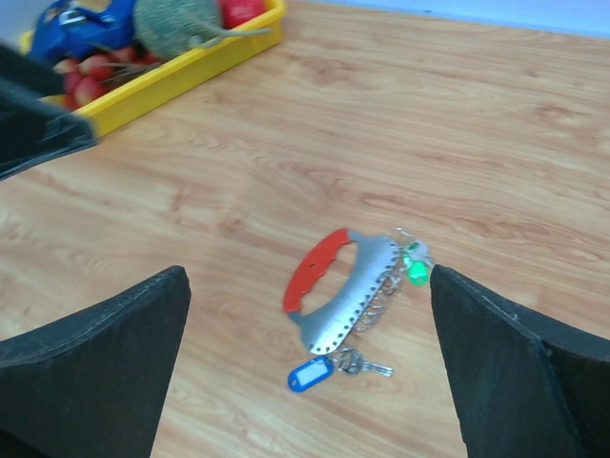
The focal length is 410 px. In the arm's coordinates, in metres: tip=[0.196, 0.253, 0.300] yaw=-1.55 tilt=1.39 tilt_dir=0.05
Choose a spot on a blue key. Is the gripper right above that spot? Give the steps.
Blue key: pixel (315, 371)
Going straight down, the gripper lands at: (349, 387)
Offset right in the picture ≈ -0.033 m
Offset up in the picture ≈ 0.015 m
Picture right, in the arm's axes = (cos(yaw), sin(yaw)) = (cos(-1.55), sin(-1.55)) = (0.021, -1.000)
Picture up, in the arm's axes = (-sin(yaw), cos(yaw)) = (1.000, 0.021)
Move = offset right × picture right + offset up × picture up = -0.033 × (0.021, -1.000) + 0.015 × (1.000, 0.021) = (0.014, 0.033) m
New position = tip + move = (0.196, 0.253) + (0.014, 0.033) = (0.210, 0.286) m
Length of the move = √(0.014² + 0.033²) = 0.036 m
Lined up (within 0.02 m)? 0.036 ≥ 0.02, so no
